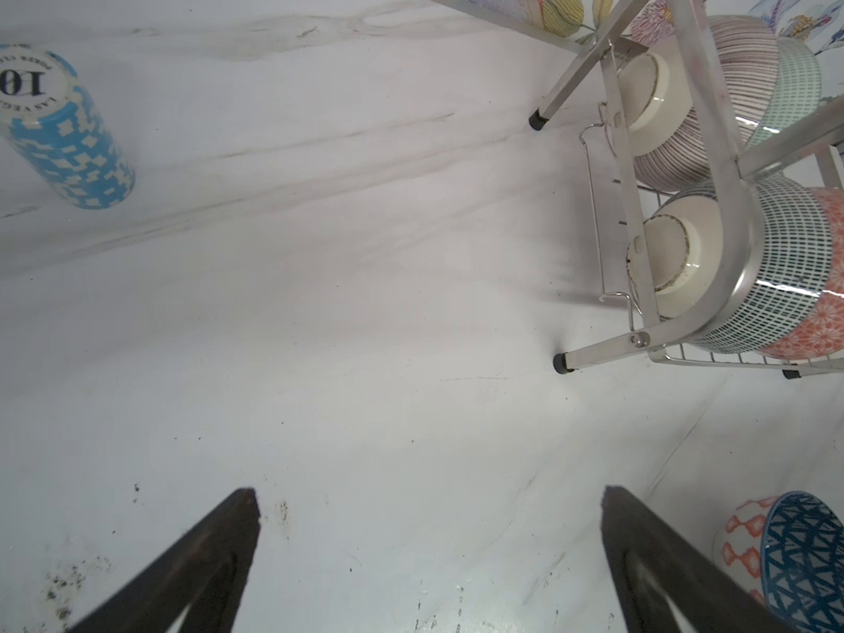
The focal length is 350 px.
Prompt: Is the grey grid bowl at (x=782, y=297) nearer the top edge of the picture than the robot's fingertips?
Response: Yes.

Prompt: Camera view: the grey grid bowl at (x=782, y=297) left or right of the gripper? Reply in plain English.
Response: Right.

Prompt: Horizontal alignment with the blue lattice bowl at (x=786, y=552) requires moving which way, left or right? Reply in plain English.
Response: Looks like right.

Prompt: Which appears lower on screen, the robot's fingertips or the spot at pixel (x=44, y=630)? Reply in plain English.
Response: The spot at pixel (x=44, y=630) is lower in the photo.

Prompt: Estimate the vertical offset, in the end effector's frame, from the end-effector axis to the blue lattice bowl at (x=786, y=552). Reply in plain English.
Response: The blue lattice bowl at (x=786, y=552) is 22.1 centimeters down.

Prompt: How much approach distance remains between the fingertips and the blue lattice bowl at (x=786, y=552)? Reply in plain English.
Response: About 11.6 centimeters along the axis.

